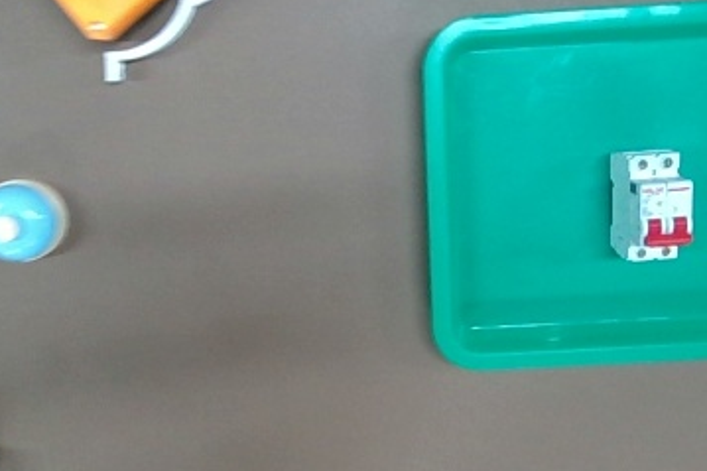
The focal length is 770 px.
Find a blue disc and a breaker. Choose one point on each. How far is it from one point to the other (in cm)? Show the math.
Blue disc: pixel (20, 215), depth ~ 56.3 cm
Breaker: pixel (650, 227), depth ~ 52.2 cm
Gap in the image plane ~ 45.0 cm
Depth gap = 56.3 - 52.2 = 4.1 cm
Total distance = sqrt(gap in the image plane**2 + depth gap**2) = sqrt(45.0**2 + 4.1**2) = 45.2 cm
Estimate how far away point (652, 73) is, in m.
0.560
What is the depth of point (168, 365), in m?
0.631
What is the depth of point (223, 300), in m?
0.615
